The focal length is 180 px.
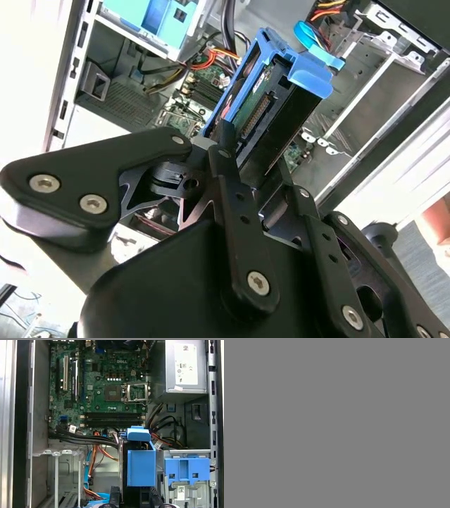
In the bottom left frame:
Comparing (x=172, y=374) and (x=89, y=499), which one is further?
(x=89, y=499)

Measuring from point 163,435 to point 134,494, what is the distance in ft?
1.172

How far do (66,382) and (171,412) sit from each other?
27.8 centimetres

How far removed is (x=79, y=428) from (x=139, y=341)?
9.70 inches

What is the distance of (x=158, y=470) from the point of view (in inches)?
13.63

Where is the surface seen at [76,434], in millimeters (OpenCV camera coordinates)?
(-75, 21, 389)

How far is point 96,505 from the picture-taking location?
11.11 inches

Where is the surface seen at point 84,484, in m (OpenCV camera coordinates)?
(-0.057, 0.124, 0.380)

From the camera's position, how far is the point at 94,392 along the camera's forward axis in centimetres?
46.5

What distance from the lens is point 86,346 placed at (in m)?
0.447

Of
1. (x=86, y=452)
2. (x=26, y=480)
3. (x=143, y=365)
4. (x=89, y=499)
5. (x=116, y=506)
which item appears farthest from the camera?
(x=143, y=365)

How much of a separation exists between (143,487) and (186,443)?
36.4 cm

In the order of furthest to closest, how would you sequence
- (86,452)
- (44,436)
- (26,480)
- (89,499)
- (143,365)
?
(143,365) → (44,436) → (86,452) → (89,499) → (26,480)

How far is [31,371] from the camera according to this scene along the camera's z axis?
31.2 cm

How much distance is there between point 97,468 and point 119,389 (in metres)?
0.212

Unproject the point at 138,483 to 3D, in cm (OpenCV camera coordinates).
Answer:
(1.9, 4.3, 13.1)

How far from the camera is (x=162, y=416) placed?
47.4 centimetres

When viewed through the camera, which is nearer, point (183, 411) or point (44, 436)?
point (44, 436)

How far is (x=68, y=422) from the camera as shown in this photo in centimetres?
46.0

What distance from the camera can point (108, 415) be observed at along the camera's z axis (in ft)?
1.507

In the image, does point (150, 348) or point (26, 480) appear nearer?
point (26, 480)

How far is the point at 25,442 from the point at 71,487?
214 mm

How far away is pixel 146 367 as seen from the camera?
1.538 feet
